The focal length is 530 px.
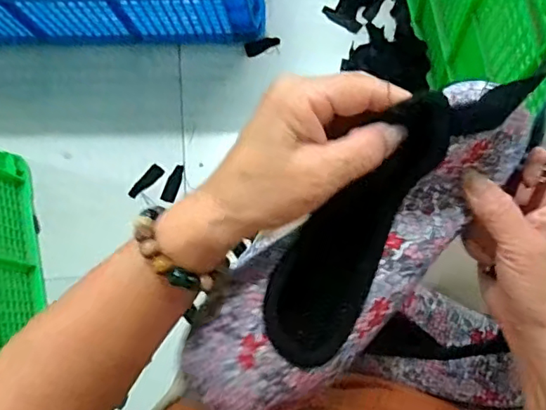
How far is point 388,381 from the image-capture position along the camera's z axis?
431 mm

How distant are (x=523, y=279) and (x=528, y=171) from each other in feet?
0.222

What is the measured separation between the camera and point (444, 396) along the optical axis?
424 millimetres

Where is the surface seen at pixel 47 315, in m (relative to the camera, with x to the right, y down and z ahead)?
(-0.122, 0.061, 0.311)

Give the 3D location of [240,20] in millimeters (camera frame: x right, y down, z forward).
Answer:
(-52, -326, 963)

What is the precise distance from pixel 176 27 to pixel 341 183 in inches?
32.73

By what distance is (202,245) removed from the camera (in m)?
0.278

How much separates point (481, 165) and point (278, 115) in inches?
4.86

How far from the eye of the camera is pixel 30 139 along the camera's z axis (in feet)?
3.271

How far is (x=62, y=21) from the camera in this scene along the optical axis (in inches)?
39.03

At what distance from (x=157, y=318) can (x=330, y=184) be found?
122mm

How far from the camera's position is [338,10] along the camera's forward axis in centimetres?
103.6

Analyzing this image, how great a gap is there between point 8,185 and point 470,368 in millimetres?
817

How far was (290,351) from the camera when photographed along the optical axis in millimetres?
306

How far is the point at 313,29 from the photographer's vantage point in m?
1.025

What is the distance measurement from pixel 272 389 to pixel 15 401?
0.451 feet

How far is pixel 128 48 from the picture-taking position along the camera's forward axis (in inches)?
41.39

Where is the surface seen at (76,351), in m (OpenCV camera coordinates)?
(-0.102, 0.078, 0.296)
